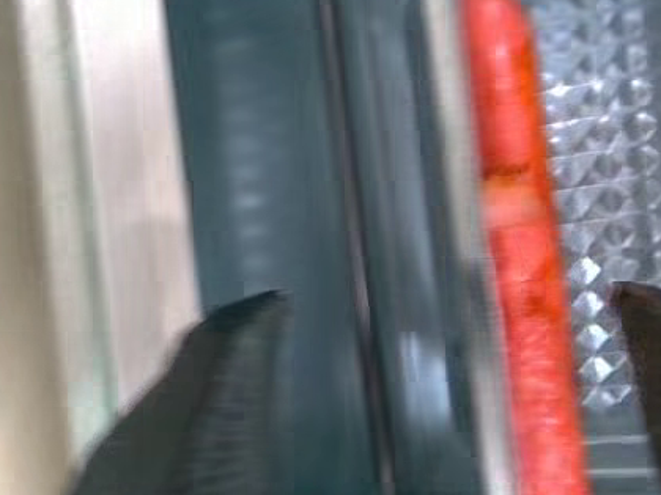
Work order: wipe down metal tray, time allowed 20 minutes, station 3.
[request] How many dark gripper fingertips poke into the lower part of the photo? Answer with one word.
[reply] Two
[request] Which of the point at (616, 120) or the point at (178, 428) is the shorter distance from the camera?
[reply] Looking at the point at (616, 120) and the point at (178, 428), what sits nearer the lens is the point at (178, 428).
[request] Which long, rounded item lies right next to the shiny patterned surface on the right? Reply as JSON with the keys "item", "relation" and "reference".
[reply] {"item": "long red-orange object", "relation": "next to", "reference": "shiny patterned surface"}
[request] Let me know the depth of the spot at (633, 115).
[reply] By my estimate, the spot at (633, 115) is 14.4 in from the camera.
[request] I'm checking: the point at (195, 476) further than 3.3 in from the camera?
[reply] no
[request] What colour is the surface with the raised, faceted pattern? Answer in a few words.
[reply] Silvery grey
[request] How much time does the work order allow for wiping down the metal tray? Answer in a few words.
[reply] 20 minutes
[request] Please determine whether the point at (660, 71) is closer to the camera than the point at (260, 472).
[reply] no
